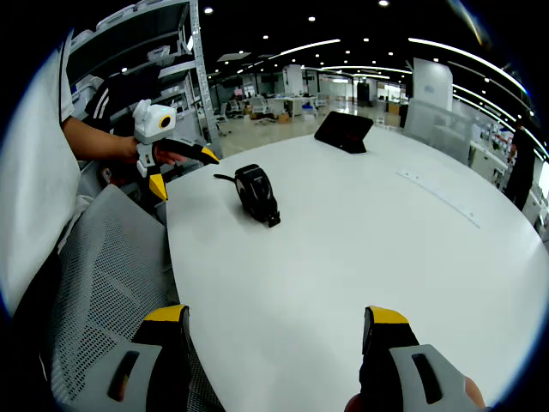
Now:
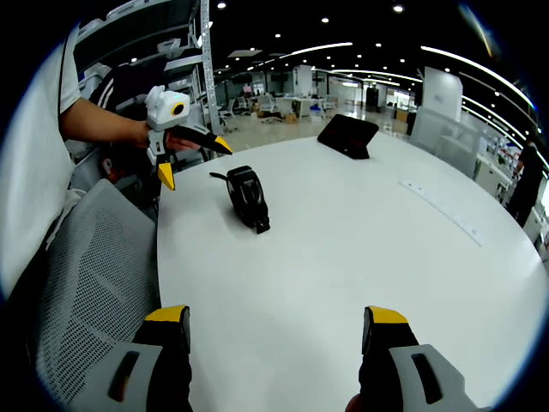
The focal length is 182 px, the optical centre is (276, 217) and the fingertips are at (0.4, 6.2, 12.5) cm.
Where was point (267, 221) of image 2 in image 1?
[277, 215]
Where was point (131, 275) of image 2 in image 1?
[145, 277]
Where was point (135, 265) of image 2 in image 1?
[148, 267]
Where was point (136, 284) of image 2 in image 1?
[151, 286]
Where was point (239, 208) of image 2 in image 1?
[249, 204]
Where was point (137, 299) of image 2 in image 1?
[152, 301]
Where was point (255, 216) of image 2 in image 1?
[265, 211]
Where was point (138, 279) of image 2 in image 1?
[152, 280]
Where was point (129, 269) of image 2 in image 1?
[142, 272]
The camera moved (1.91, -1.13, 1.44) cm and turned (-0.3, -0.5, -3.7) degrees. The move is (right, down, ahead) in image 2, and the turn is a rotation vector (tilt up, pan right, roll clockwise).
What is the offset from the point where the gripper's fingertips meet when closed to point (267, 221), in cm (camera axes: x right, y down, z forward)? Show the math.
Match in image 1: (277, 215)
Lens distortion: small
Corrected for the turn = (277, 215) rotated by (0.3, 0.5, 3.7) degrees = (279, 214)
Disparity in x = 279 - 267 = 12 px
Pixels from centre = 279 - 276 = 3 px
Depth = (focal length * move right - pixels from centre * move ahead) / disparity = (182 * 1.91 - 3 * 1.44) / 12 = (347.62 - 4.32) / 12 = 343.3 / 12 = 28.6 cm
Right of the camera = (x - centre x) * depth / focal length = (267 - 276) * 28.6 / 182 = -1.4 cm
Down from the camera = (y - centre y) * depth / focal length = (221 - 217) * 28.6 / 182 = 0.6 cm
Offset = (right, down, depth) - fingertips = (-1.4, 0.6, 28.6) - (0.4, 6.2, 12.5) = (-1.8, -5.6, 16.1) cm
Would the fingertips close on that exact spot? no
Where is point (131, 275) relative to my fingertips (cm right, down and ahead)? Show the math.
Match in image 1: (145, 277)
Lens distortion: too large to triangulate
Estimated depth: about 19.9 cm
Right of the camera: about -21.9 cm
Down from the camera: about 8.7 cm
Offset = (right, down, depth) - fingertips = (-21.9, 8.7, 19.9) - (0.4, 6.2, 12.5) = (-22.3, 2.5, 7.4) cm
Would the fingertips close on that exact spot? no
